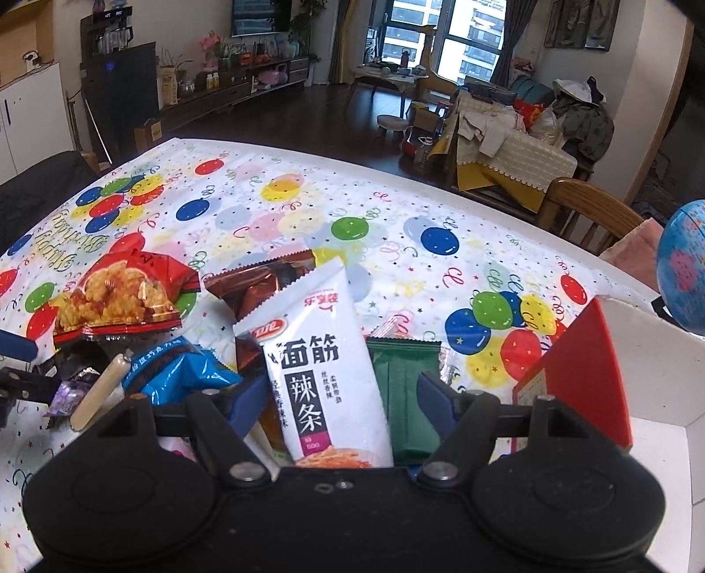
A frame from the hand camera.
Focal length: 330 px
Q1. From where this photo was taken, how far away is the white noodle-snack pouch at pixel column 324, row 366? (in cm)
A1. Close to 16.0 centimetres.

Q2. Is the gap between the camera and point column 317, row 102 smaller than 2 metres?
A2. no

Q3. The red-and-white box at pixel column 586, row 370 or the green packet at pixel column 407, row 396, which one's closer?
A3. The closer one is the red-and-white box.

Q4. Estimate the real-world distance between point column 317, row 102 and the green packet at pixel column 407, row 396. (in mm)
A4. Roughly 3673 millimetres.

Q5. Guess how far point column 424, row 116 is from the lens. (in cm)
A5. Estimated at 258.1 centimetres.

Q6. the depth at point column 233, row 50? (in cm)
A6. It's about 241.4 centimetres away.

